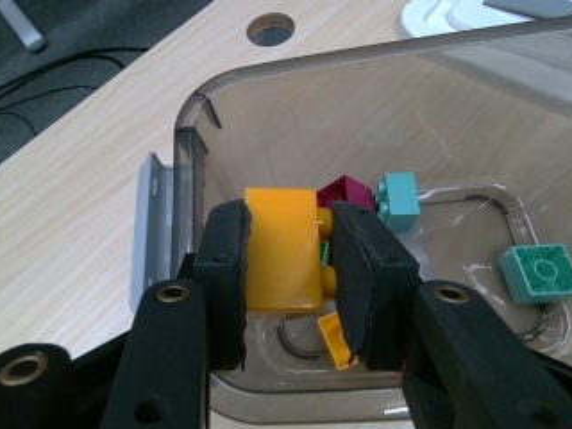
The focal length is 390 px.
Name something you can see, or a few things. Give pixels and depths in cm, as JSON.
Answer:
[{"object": "yellow brick", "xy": [283, 245], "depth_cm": 10.5}, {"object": "teal brick", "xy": [397, 199], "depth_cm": 26.5}, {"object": "green brick", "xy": [544, 272], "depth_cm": 25.5}, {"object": "dark red brick", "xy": [345, 190], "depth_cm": 27.4}]

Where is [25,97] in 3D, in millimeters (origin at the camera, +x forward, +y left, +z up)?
(1225, 869, 392)

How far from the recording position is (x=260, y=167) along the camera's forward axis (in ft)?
0.85

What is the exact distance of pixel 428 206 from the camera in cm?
29.8

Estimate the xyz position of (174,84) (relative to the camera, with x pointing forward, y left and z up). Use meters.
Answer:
(0.376, 0.111, 0.128)

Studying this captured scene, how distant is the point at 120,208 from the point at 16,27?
1.46 m

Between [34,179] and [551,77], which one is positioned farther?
[34,179]

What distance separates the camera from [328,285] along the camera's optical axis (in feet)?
0.33

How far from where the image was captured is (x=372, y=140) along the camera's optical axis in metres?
0.26

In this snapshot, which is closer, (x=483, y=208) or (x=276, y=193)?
(x=276, y=193)

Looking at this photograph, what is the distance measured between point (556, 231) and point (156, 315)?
30.6cm

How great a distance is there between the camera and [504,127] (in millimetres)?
255

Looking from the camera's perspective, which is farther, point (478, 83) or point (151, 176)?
point (478, 83)

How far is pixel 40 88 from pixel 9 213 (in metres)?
1.16

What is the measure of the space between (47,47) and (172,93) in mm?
1295

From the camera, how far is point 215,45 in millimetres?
395

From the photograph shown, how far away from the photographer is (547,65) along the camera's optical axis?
209 mm

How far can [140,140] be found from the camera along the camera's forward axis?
0.35 metres
